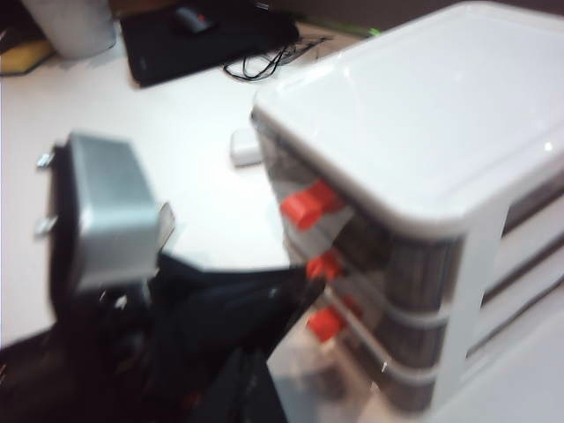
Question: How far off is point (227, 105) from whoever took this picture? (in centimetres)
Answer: Close to 55.5 centimetres.

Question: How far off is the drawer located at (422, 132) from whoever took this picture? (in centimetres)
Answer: Close to 16.2 centimetres.

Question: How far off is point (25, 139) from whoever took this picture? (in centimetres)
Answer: Close to 56.9 centimetres.

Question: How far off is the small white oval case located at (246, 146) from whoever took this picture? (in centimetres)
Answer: Close to 43.3 centimetres.

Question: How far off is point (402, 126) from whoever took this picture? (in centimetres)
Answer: Close to 16.8 centimetres.

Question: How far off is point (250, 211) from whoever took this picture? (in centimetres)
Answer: Close to 38.6 centimetres.

